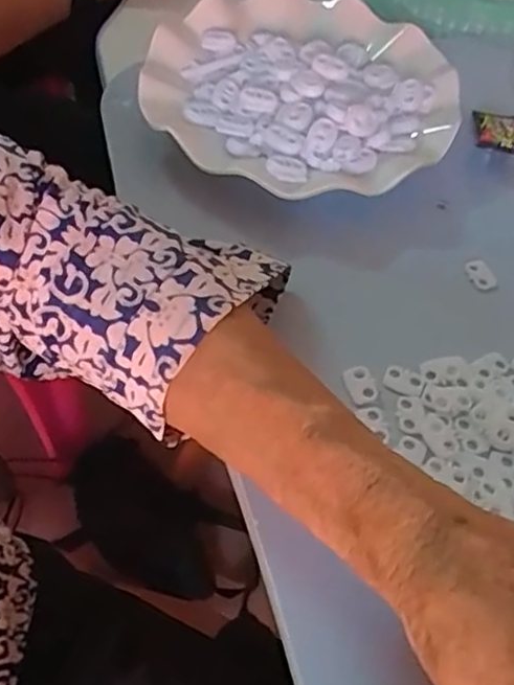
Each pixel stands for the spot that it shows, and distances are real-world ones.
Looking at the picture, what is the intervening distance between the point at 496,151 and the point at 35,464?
2.755 feet

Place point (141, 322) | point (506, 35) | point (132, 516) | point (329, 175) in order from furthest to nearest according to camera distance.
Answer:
point (132, 516)
point (506, 35)
point (329, 175)
point (141, 322)

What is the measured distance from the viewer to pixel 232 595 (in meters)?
0.974

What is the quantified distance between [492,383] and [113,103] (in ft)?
0.956

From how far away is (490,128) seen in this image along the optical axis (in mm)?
408

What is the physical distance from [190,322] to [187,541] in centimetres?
80.9

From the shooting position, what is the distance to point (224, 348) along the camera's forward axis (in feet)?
0.820

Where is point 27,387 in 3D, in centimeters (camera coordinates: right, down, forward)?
(-30.8, 6.0, 92.7)

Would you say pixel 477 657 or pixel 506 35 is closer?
pixel 477 657

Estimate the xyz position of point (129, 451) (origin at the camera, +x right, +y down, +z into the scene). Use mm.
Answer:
(-193, 165, 1037)

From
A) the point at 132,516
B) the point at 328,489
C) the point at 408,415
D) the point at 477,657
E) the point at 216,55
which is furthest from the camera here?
the point at 132,516

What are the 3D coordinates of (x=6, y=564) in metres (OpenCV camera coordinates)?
(-0.146, 0.130, 0.406)

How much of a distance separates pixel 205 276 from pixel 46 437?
0.787 m

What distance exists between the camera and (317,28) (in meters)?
0.439

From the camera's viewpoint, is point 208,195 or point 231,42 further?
point 231,42

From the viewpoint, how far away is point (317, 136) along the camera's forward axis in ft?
1.208

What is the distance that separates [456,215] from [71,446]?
0.806 m

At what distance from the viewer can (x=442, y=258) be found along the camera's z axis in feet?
1.192

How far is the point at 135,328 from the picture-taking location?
0.850 feet

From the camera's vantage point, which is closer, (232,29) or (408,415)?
(408,415)

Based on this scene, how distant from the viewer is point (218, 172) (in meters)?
0.354

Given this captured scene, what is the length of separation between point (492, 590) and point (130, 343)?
0.504 feet

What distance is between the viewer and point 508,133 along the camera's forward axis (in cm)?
39.5
